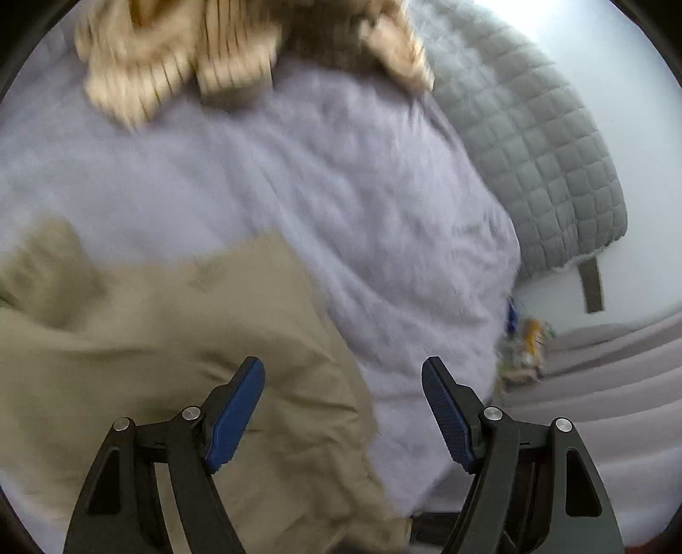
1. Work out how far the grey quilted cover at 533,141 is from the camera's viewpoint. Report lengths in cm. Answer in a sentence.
From the viewpoint of this photo, the grey quilted cover at 533,141 is 45.9 cm away.
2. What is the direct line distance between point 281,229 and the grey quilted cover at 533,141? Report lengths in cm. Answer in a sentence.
The vector from point 281,229 to the grey quilted cover at 533,141 has a length of 66.1 cm.
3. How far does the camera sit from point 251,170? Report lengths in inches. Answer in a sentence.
From the lens, point 251,170 is about 11.4 in away.
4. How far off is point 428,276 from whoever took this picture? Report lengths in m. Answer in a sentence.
Point 428,276 is at a depth of 0.364 m.
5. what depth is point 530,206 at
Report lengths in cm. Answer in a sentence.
Point 530,206 has a depth from the camera of 53.5 cm.
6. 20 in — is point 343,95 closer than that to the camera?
Yes.
